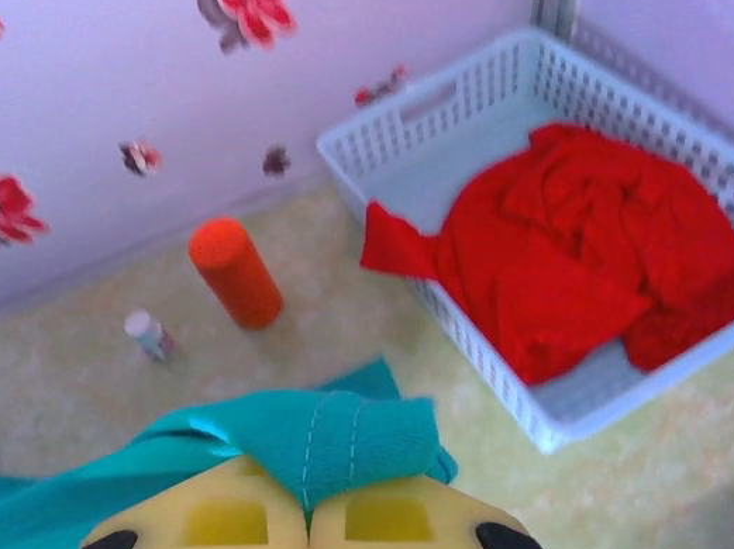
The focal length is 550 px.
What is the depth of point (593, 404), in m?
0.41
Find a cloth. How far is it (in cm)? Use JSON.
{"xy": [588, 241], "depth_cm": 45.3}
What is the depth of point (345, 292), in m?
0.52
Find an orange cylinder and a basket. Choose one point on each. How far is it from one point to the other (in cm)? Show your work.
Orange cylinder: at (224, 255), depth ≈ 44.1 cm
Basket: at (412, 149), depth ≈ 57.7 cm
Gap across the image ≈ 21.1 cm
Depth gap = 57.7 - 44.1 = 13.6 cm
Total distance = √(gap across the image² + depth gap²) = √(21.1² + 13.6²) = 25.1 cm
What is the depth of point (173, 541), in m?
0.06
